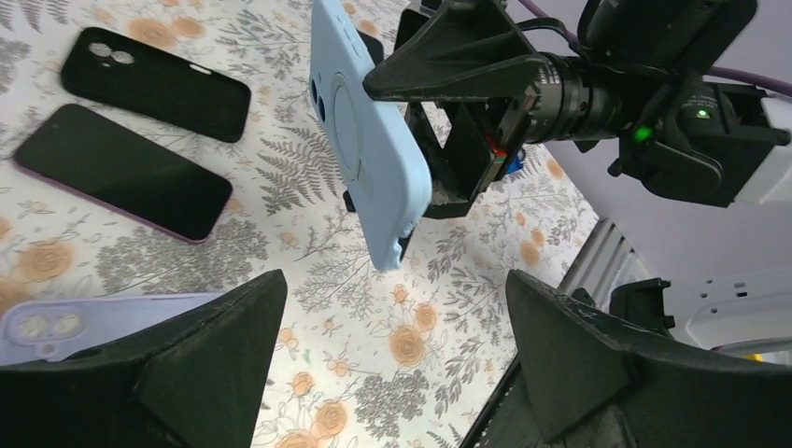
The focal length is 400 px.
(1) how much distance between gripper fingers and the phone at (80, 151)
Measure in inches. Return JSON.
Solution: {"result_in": 12.4}
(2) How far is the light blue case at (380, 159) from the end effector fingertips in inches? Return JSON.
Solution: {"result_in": 2.2}
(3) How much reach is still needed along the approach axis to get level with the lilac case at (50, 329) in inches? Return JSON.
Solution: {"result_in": 1.5}
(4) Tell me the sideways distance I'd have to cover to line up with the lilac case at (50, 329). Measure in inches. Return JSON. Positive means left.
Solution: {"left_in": 9.2}
